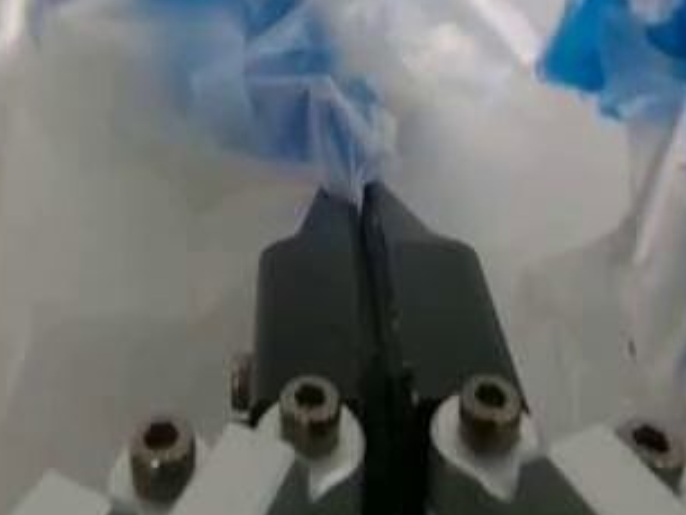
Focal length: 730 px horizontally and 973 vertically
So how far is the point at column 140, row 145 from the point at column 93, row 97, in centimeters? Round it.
3 centimeters
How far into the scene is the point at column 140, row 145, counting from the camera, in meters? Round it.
0.37 meters
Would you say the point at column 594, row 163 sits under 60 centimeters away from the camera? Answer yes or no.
yes
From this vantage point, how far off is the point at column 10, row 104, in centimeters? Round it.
33 centimeters
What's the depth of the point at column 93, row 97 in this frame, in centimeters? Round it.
35 centimeters
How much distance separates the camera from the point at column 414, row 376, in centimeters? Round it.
9 centimeters
